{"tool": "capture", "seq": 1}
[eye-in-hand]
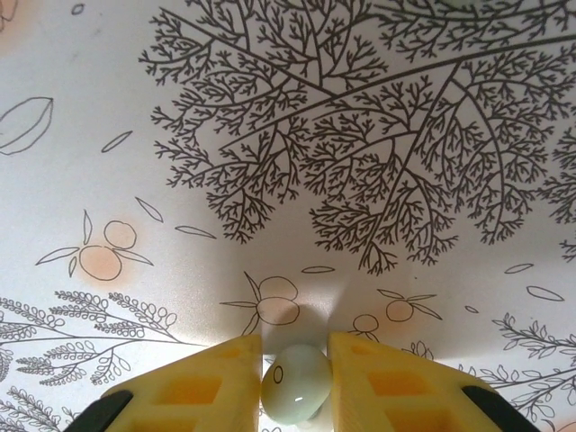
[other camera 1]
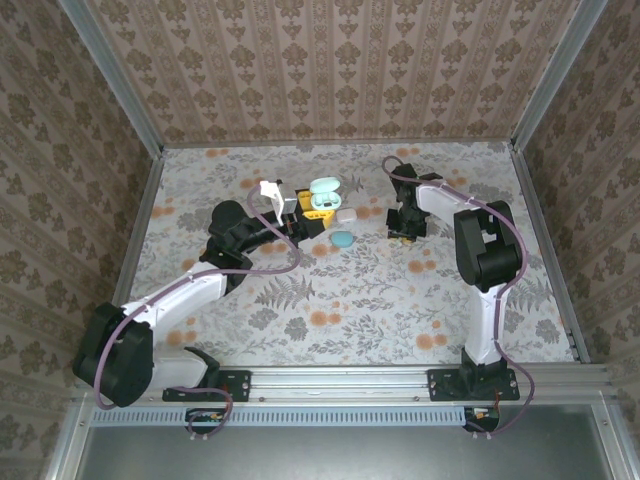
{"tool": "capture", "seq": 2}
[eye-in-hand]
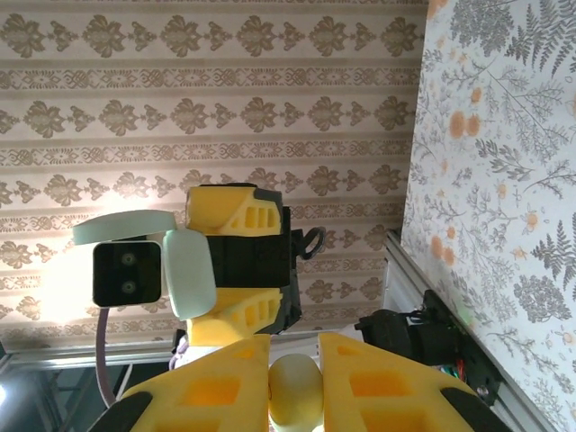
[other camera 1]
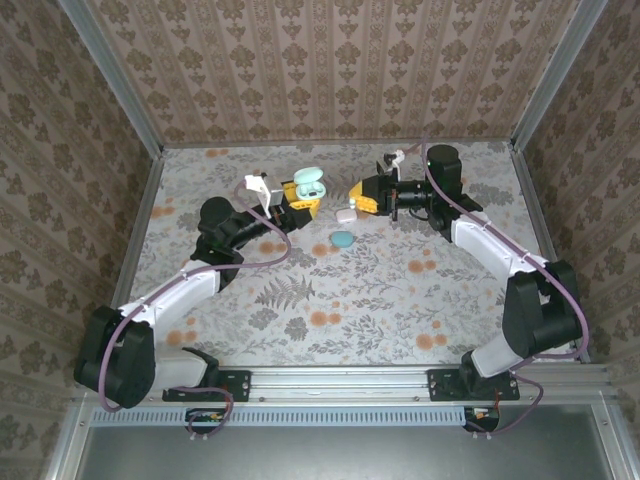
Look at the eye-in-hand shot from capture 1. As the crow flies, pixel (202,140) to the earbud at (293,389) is 62mm.
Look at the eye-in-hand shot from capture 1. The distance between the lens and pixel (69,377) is 109mm.
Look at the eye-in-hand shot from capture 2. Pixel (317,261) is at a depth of 838mm.
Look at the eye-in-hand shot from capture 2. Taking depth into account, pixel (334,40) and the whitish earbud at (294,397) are 693mm apart.
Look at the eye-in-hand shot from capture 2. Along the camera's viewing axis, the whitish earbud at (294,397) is 79mm out.
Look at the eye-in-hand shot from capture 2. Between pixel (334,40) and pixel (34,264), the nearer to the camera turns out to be pixel (334,40).
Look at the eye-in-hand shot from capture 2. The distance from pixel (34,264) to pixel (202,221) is 779mm.
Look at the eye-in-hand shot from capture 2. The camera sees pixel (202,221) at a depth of 205mm.
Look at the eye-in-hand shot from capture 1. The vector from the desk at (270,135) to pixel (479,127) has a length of 42mm.
